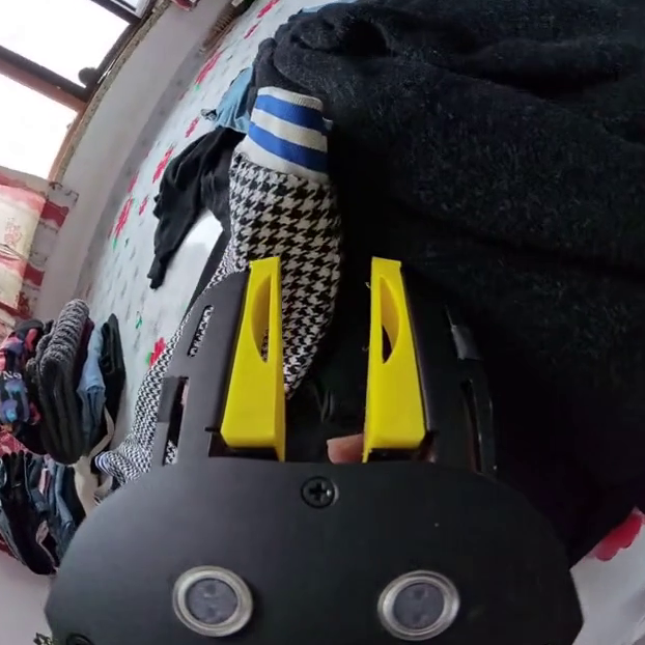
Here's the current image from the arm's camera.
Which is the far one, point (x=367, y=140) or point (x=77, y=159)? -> point (x=77, y=159)
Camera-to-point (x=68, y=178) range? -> 0.960 metres
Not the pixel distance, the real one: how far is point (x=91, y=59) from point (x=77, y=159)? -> 0.620 metres
